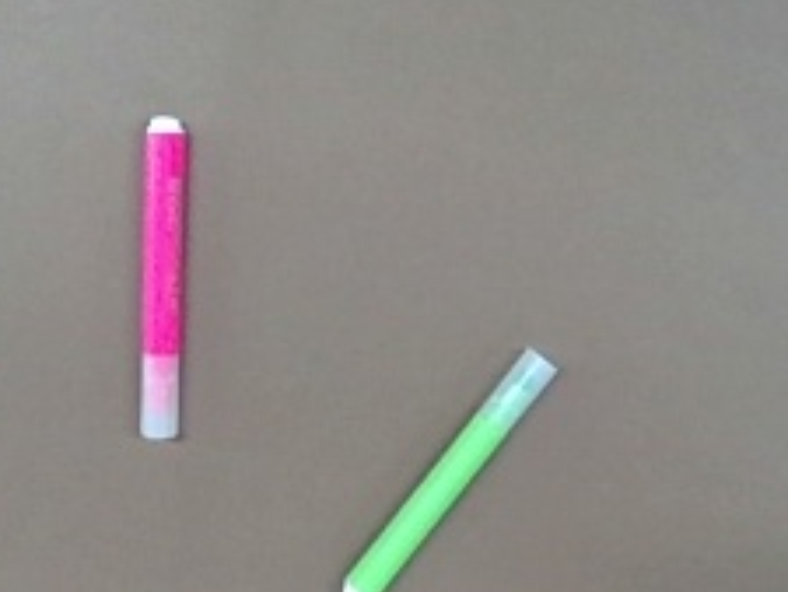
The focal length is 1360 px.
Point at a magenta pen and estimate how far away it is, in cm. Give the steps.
Position in the image: (166, 281)
Endpoints: (164, 117), (164, 439)
Size in the image = 439 − 117 = 322 px
Physical size ≈ 13.4 cm
Depth = focal length × physical size ÷ size in the image = 1360 × 13.4 ÷ 322 = 56.6 cm
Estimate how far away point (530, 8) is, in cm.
54.6
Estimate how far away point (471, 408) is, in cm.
57.6
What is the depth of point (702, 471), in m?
0.577
